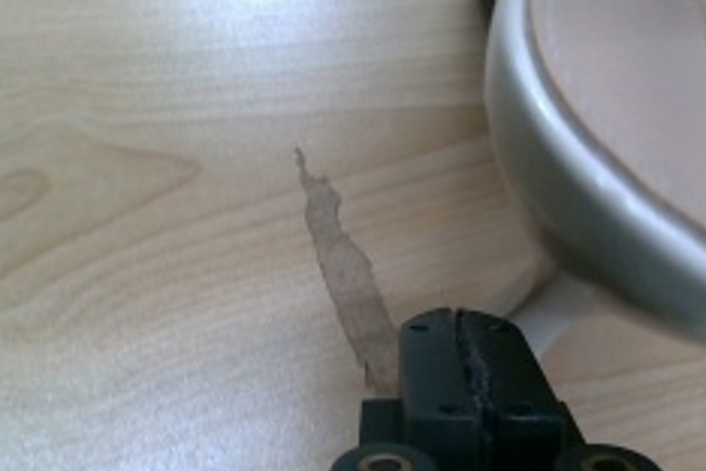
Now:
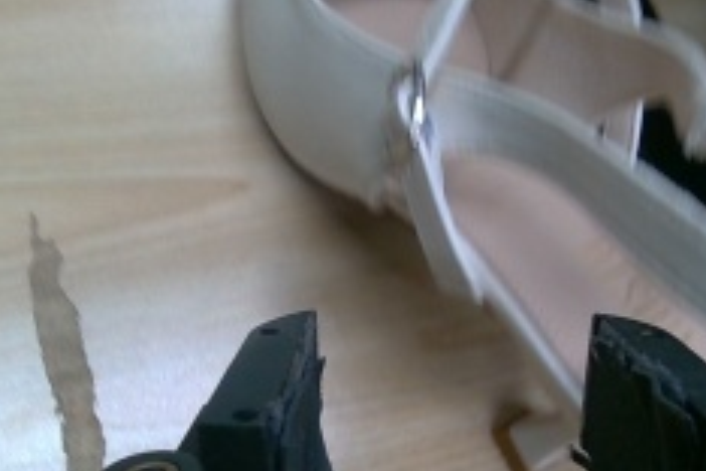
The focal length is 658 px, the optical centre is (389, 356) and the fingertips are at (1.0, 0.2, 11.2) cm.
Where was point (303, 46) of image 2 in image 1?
out of view
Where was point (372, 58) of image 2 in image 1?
out of view
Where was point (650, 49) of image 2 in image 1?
out of view
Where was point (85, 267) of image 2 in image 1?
[368, 207]
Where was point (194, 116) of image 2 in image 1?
[450, 38]
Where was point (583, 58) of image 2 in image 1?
out of view
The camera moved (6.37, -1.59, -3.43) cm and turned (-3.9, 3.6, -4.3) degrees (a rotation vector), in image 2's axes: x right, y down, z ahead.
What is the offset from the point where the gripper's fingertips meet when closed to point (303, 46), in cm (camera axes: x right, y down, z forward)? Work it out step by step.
Same point in image 1: out of view, so can't triangulate
Estimated depth ≈ 15.6 cm
Right of the camera = (x - centre x) × depth / focal length = (303 - 389) × 15.6 / 658 = -2.0 cm
Down from the camera = (y - centre y) × depth / focal length = (46 - 356) × 15.6 / 658 = -7.3 cm
Offset = (right, down, depth) - fingertips = (-2.0, -7.3, 15.6) - (1.0, 0.2, 11.2) = (-3.0, -7.5, 4.4) cm
Would closing now pinch that exact spot? no
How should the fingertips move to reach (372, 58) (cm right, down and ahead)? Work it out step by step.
Same point in image 1: out of view, so can't triangulate
Estimated depth ≈ 14.5 cm
Right of the camera = (x - centre x) × depth / focal length = (372 - 389) × 14.5 / 658 = -0.4 cm
Down from the camera = (y - centre y) × depth / focal length = (58 - 356) × 14.5 / 658 = -6.6 cm
Offset = (right, down, depth) - fingertips = (-0.4, -6.6, 14.5) - (1.0, 0.2, 11.2) = (-1.4, -6.8, 3.3) cm
Would closing now pinch that exact spot? no
